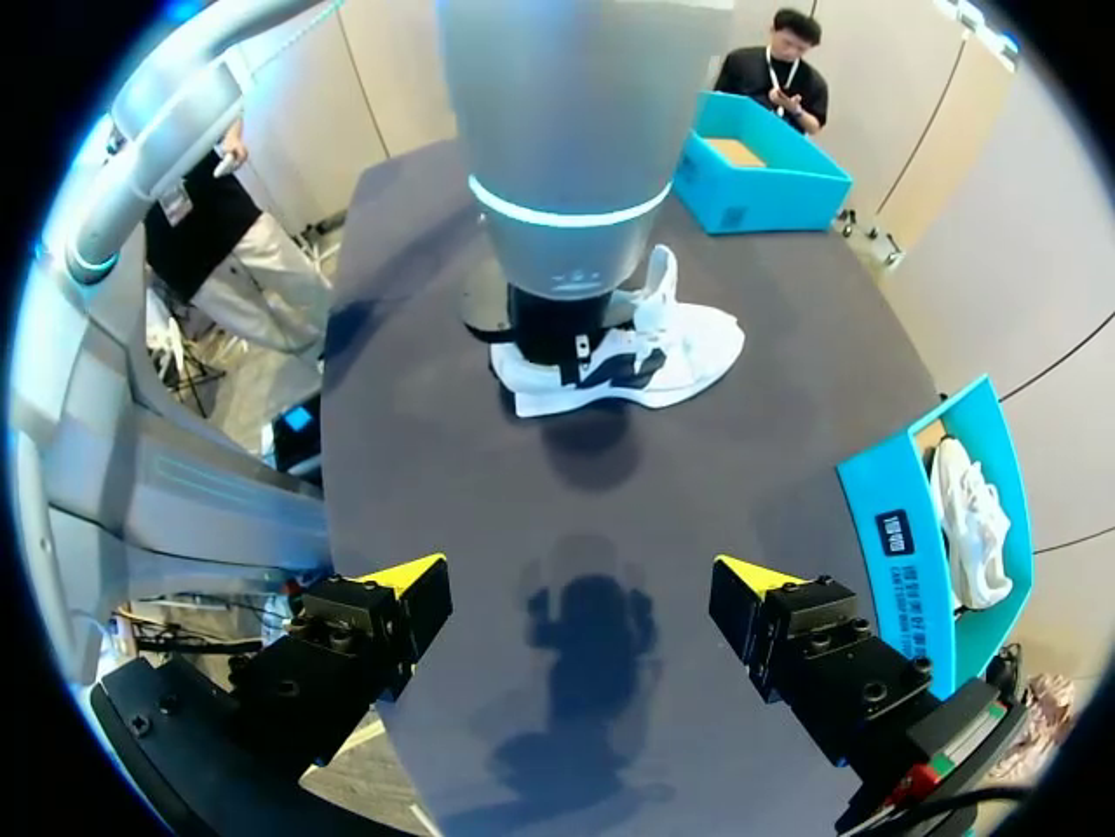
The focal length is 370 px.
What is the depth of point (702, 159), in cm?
43.6
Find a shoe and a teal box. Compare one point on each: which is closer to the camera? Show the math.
Shoe: at (680, 347), depth ≈ 37.4 cm
Teal box: at (798, 192), depth ≈ 43.9 cm
Compare the depths: 37.4 < 43.9
Closer: shoe
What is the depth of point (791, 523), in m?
0.373
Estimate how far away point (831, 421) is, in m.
0.413
